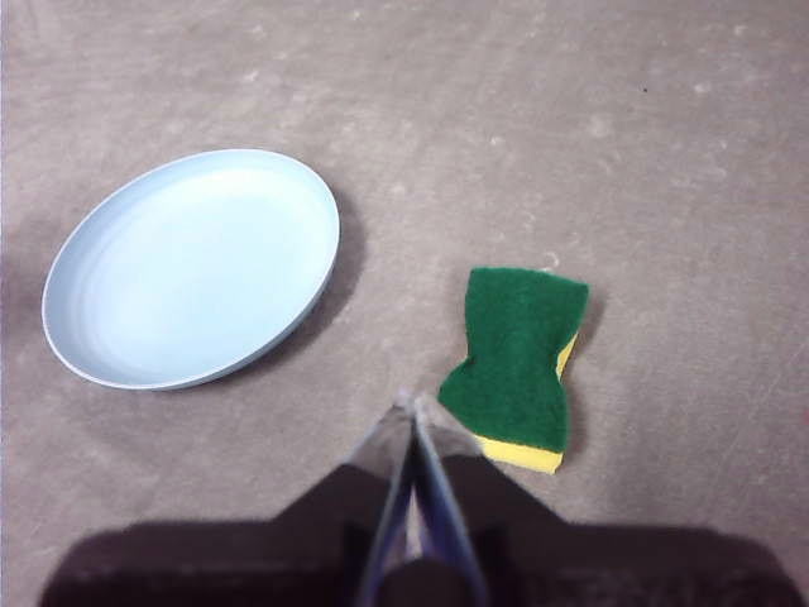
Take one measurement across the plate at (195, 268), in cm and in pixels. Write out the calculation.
Physical size ~ 19.6 cm
Edge pixels: (48, 342), (333, 200)
Size in the image = sqrt((333 - 48)**2 + (342 - 200)**2) = 318 px
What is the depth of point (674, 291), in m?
0.339
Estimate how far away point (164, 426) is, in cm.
33.7
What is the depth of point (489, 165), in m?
0.424
